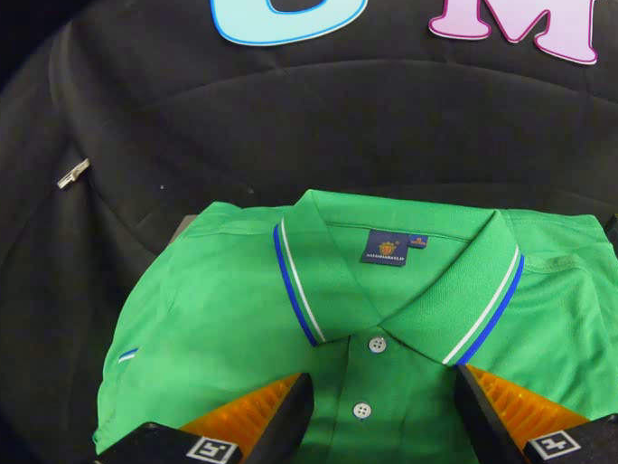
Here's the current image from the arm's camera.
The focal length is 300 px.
Is the point at x=351, y=162 more in the foreground than the folded green polo shirt @ x=214, y=323? Yes or no?
No

What's farther from the viewpoint: the point at x=226, y=333 or the point at x=466, y=299?
The point at x=226, y=333

For this photo, is the point at x=388, y=340 or the point at x=405, y=156 closer to the camera?
The point at x=388, y=340

Distance of the point at x=484, y=302 from the lens? In inches, please. A rough figure will do.
5 in

